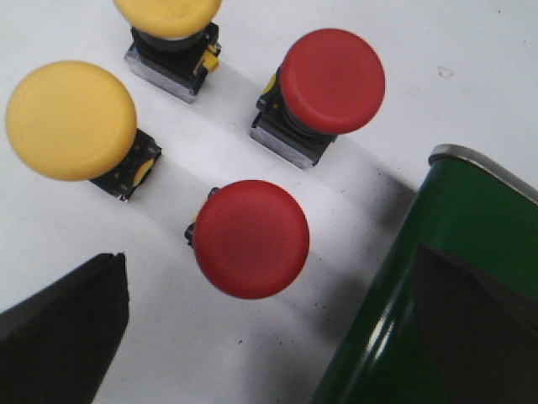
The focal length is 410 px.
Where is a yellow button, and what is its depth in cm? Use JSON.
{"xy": [71, 120], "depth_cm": 12.8}
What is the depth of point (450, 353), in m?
0.086
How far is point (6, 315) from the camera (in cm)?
6.9
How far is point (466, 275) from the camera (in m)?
0.084
